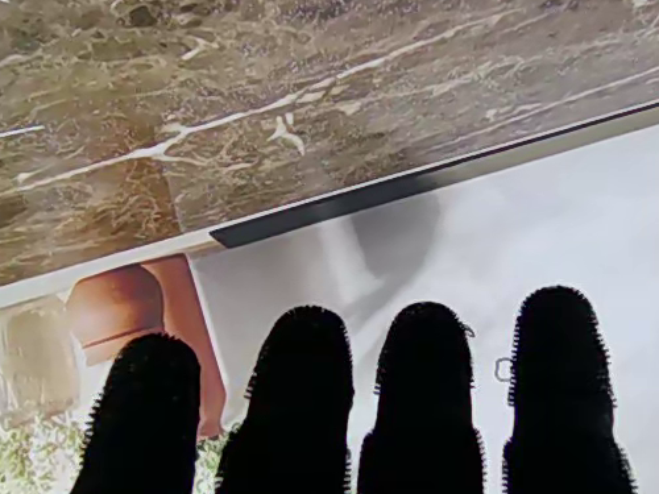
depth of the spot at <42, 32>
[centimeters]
25.8 centimeters.

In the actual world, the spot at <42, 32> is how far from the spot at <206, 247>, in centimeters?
36.6 centimeters.

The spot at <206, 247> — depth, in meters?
0.617 meters.

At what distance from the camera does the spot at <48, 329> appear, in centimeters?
62.6 centimeters.

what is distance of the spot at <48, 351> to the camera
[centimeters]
62.4 centimeters.

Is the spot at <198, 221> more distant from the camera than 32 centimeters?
Yes.

